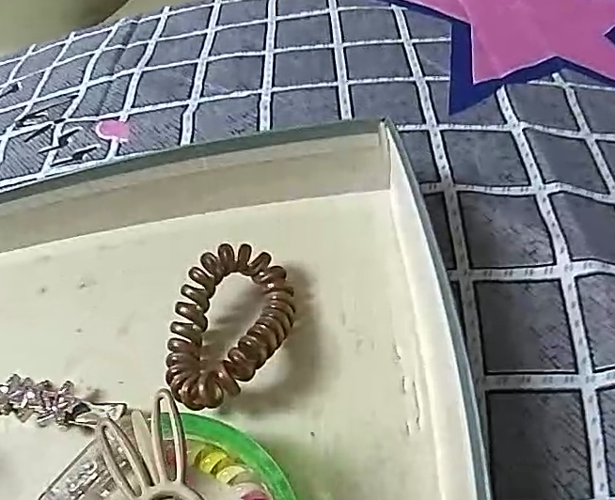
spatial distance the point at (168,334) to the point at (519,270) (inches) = 5
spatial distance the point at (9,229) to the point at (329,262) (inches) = 6
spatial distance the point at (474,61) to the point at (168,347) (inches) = 9
